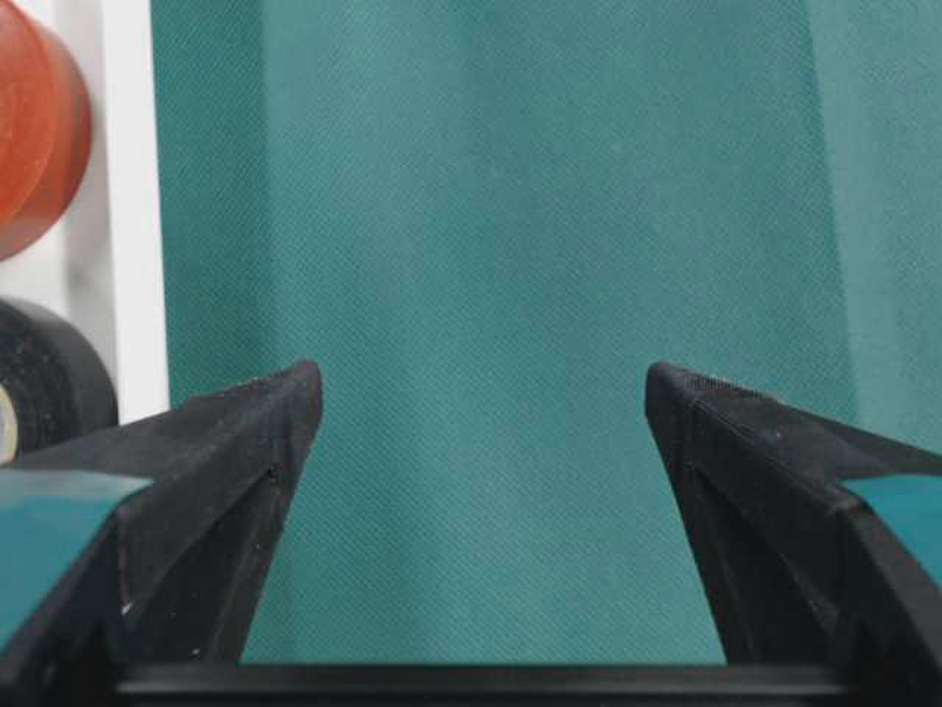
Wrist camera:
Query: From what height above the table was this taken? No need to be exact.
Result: approximately 236mm
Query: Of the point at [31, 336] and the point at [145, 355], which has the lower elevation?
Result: the point at [31, 336]
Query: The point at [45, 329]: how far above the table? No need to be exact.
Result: approximately 18mm
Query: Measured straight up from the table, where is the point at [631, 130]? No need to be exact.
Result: approximately 0mm
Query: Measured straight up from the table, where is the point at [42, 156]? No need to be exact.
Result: approximately 20mm
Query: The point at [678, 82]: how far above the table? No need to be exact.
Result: approximately 0mm
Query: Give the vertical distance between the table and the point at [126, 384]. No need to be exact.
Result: approximately 41mm
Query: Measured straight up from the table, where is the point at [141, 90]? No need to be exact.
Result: approximately 40mm
